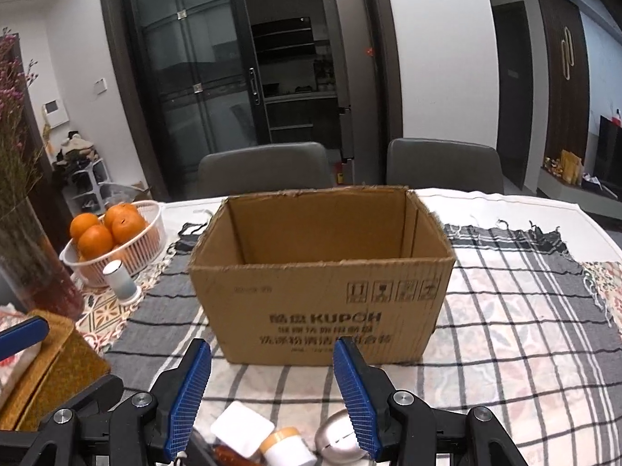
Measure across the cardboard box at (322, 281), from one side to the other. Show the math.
True size ~ 20.2 cm
Opposite edges: (320, 190), (325, 364)
Size in pixels = sqrt((325 - 320)**2 + (364 - 190)**2) = 174 px
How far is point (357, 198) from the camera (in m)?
0.322
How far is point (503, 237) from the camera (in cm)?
42.6
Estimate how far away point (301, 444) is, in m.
0.214
